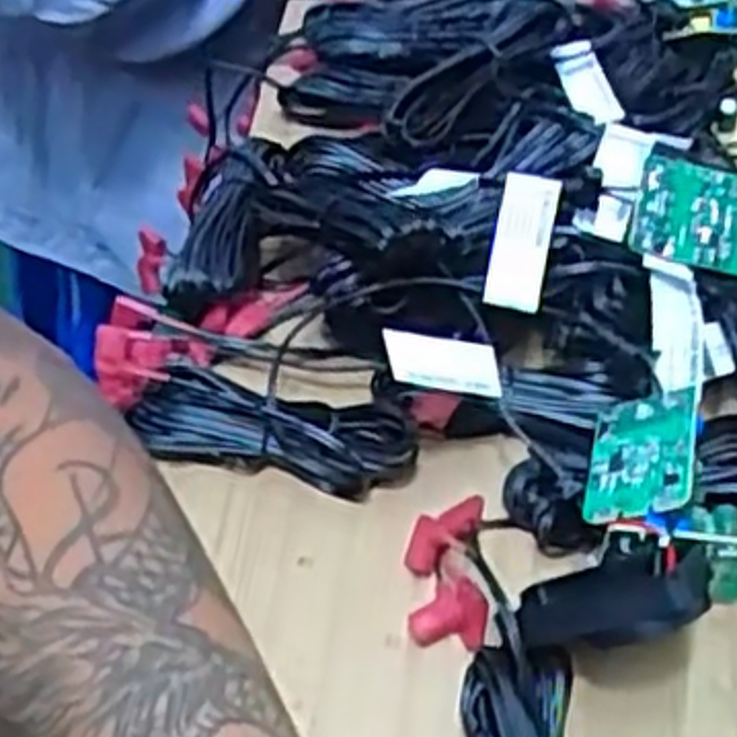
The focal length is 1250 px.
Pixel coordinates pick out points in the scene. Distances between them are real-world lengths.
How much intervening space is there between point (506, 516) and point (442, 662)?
61 mm

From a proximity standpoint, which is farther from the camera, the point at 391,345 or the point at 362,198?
the point at 362,198

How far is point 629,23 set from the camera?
1.832 feet

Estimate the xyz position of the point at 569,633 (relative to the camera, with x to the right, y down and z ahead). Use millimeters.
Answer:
(58, 76, 363)

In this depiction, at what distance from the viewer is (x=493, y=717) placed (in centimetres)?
37.0

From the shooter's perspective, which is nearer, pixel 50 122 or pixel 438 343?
pixel 438 343

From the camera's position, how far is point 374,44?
0.56 metres

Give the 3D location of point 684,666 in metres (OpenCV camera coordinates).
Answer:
(0.099, 0.093, 0.396)

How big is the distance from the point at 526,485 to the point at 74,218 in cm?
52.4

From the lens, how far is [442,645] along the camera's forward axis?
0.39 metres

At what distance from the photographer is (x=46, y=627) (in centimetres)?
32.2

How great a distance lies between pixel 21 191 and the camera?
2.805 feet

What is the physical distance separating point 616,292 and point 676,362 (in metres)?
0.03

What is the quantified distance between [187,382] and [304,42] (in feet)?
0.72

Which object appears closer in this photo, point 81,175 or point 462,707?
point 462,707

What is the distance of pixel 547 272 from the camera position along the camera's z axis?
444mm

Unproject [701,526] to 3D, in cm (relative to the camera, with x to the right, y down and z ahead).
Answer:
(10.1, 4.8, 38.4)

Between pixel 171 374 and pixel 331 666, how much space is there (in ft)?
0.37

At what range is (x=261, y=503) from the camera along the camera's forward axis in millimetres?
427

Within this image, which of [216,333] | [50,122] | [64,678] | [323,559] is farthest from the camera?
[50,122]

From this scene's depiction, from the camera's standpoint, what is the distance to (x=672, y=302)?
439 mm

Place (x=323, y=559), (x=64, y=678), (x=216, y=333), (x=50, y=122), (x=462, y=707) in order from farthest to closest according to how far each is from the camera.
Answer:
1. (x=50, y=122)
2. (x=216, y=333)
3. (x=323, y=559)
4. (x=462, y=707)
5. (x=64, y=678)

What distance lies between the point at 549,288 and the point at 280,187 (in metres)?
0.11
